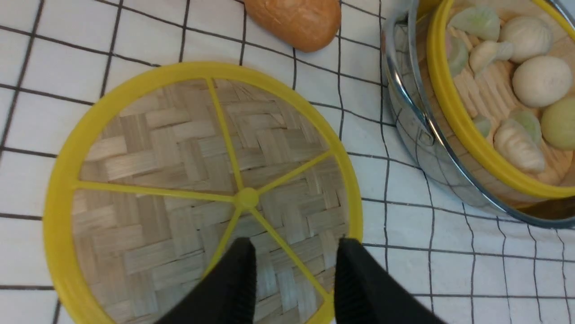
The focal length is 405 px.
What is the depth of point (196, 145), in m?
0.263
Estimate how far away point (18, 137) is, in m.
0.245
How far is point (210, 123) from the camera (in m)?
0.273
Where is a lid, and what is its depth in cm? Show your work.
Pixel: (203, 179)
Edges: (46, 192), (360, 192)
Span in pixels = 360 - 46 = 314 px
Actual span ≈ 21.2 cm
Depth = focal length · actual span / span in pixels = 405 · 21.2 / 314 = 27.3 cm
